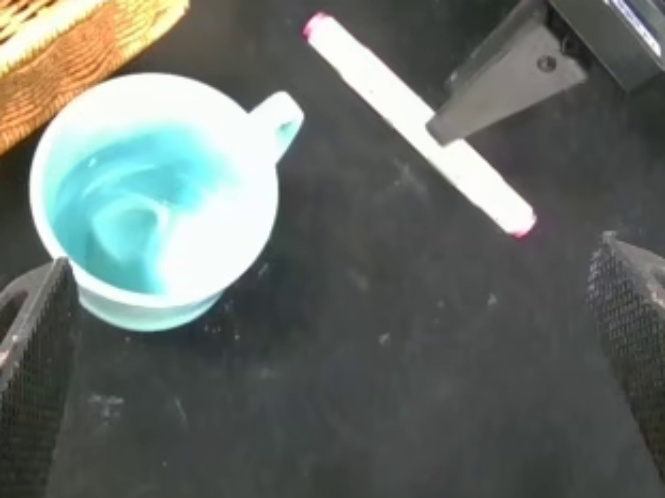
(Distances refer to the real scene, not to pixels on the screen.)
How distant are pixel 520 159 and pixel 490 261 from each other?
0.062 metres

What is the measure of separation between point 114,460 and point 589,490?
0.751 ft

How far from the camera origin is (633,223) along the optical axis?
1.295 feet

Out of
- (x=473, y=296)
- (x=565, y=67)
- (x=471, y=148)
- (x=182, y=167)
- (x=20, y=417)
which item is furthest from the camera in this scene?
(x=471, y=148)

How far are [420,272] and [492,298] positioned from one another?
0.041m

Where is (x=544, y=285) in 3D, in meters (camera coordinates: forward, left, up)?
(0.366, -0.109, -0.019)

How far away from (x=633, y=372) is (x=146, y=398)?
8.90 inches

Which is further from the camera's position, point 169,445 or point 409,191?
point 409,191

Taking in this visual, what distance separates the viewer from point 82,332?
0.953ft

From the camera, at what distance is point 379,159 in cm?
35.6

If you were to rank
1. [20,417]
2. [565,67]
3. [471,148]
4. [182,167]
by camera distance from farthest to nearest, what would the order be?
[471,148] > [182,167] > [565,67] > [20,417]

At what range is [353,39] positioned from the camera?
36.3 cm

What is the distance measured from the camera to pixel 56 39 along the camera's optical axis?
0.856 feet

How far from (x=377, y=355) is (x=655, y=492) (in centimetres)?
16.2

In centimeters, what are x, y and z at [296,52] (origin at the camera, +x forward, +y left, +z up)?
(35.9, 1.9, 10.0)

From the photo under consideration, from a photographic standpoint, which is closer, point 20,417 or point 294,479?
point 20,417

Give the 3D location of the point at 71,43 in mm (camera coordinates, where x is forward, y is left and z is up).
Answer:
(274, 105, 82)

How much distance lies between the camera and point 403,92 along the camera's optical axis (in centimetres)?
36.4

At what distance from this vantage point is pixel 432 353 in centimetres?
33.6

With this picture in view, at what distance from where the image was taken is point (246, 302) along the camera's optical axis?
12.41 inches

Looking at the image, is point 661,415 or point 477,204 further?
point 477,204

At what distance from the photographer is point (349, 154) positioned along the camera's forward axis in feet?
1.153

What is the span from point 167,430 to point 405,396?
0.111 meters
